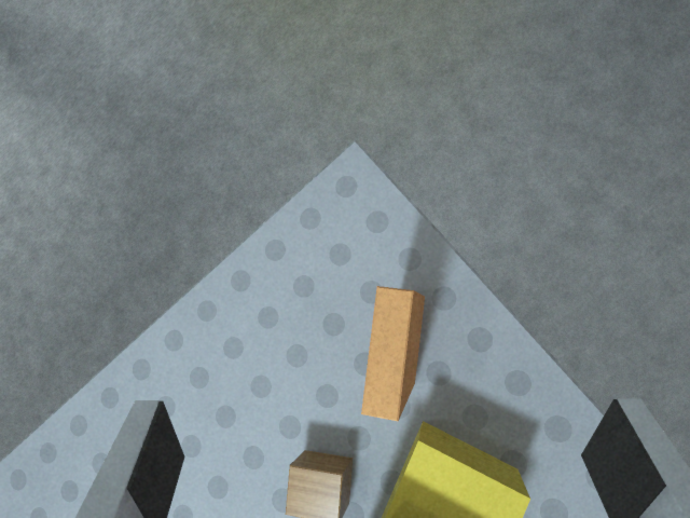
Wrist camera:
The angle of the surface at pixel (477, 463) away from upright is 0°.
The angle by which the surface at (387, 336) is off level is 0°.
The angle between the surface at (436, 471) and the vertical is 90°.
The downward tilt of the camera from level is 76°.
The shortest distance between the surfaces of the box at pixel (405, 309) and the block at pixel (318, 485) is 6 cm.
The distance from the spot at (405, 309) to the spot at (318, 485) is 15 cm.
